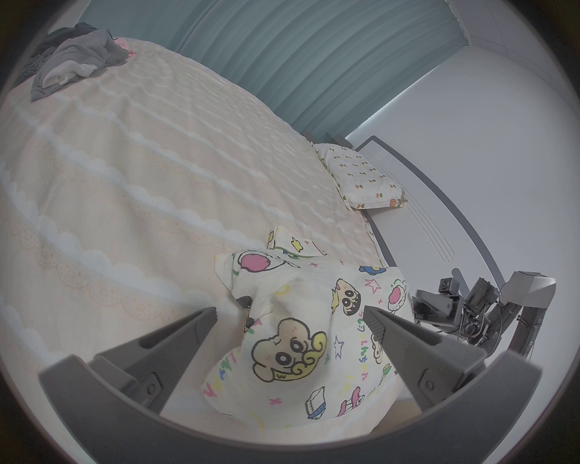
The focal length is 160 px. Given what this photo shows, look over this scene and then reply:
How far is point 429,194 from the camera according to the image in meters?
0.661

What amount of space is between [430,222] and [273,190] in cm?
81.8

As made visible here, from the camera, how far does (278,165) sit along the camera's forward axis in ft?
1.257

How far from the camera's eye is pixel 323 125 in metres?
1.351

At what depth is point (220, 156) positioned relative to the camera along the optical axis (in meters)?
0.231

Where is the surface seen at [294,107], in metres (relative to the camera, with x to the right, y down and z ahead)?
(0.048, -1.108, 1.156)

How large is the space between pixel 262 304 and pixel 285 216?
0.178 m

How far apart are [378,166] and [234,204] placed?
3.745 feet

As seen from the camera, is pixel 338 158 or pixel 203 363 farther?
pixel 338 158

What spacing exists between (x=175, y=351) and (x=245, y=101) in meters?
0.912

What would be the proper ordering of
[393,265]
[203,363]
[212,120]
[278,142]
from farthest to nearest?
[393,265] → [278,142] → [212,120] → [203,363]

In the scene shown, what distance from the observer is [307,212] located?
0.336m

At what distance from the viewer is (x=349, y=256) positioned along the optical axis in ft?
1.198

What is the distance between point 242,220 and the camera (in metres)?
0.192

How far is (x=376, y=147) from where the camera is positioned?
1.040 m

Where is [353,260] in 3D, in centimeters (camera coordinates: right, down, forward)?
(16.2, 7.0, 37.3)

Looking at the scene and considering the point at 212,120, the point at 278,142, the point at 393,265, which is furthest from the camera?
the point at 393,265

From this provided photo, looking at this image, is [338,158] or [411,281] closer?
[411,281]

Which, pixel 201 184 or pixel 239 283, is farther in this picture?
pixel 201 184

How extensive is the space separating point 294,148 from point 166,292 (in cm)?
69.3

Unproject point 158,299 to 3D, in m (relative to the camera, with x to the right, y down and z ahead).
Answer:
(-0.090, 0.047, 0.084)

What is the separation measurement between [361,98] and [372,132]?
1.240 feet

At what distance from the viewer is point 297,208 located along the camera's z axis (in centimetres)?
31.4
